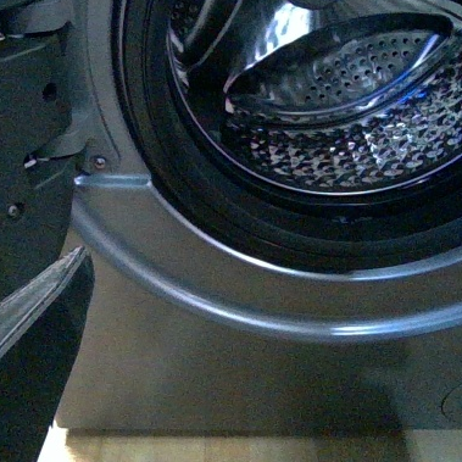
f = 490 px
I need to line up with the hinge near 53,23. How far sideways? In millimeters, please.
122 millimeters left.
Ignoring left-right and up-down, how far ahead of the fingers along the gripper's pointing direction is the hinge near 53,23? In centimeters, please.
Around 21.7 centimeters.
